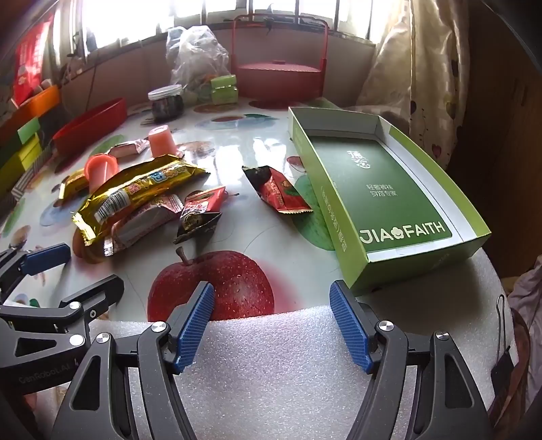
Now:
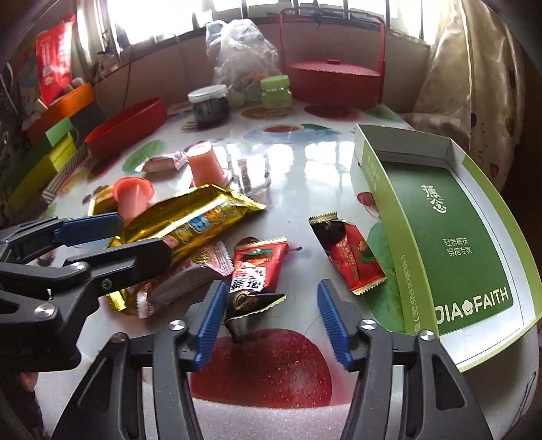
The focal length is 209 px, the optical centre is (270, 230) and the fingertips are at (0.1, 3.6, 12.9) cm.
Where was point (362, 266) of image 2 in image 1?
[286, 196]
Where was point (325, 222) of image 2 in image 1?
[255, 168]
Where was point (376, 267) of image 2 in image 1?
[301, 200]
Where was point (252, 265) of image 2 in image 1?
[198, 202]
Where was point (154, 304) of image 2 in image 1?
[118, 243]
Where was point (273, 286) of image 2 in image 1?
[214, 210]
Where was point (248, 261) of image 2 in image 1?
[195, 202]
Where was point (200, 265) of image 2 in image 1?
[157, 206]
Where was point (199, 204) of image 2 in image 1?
[157, 167]
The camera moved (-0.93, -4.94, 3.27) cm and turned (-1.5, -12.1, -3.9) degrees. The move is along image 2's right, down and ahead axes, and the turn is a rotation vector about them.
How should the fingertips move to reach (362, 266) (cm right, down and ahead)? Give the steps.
Same point in image 1: (286, 196)
Lens distortion: small
Corrected for the turn = (286, 196) rotated by (1.5, 12.1, 3.9) degrees = (335, 192)
Parallax in y = 192 - 266 = -74 px
Pixels from centre = 192 - 230 = -38 px
Depth = (focal length × move down - pixels from centre × move ahead) / parallax = (209 × (-4.94) - (-38) × 3.27) / (-74) = (-1032.46 - (-124.26)) / (-74) = -908.2 / (-74) = 12.3 cm
Right of the camera ≈ 5.8 cm
Down from the camera ≈ 2.3 cm
From the fingertips = (right, down, depth) - fingertips = (5.8, 2.3, 12.3) - (0.1, 3.6, 12.9) = (5.7, -1.3, -0.6) cm
Between the fingers? no
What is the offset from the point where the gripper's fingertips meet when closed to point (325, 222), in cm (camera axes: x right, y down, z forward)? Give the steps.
Same point in image 1: (255, 168)
Lens distortion: small
Corrected for the turn = (255, 168) rotated by (1.5, 12.1, 3.9) degrees = (304, 162)
Parallax in y = 162 - 222 = -60 px
Pixels from centre = 162 - 230 = -68 px
Depth = (focal length × move down - pixels from centre × move ahead) / parallax = (209 × (-4.94) - (-68) × 3.27) / (-60) = (-1032.46 - (-222.36)) / (-60) = -810.1 / (-60) = 13.5 cm
Right of the camera = (x - centre x) × depth / focal length = (325 - 270) × 13.5 / 209 = 3.6 cm
Down from the camera = (y - centre y) × depth / focal length = (222 - 230) × 13.5 / 209 = -0.5 cm
From the fingertips = (right, down, depth) - fingertips = (3.6, -0.5, 13.5) - (0.1, 3.6, 12.9) = (3.5, -4.1, 0.6) cm
Between the fingers? no
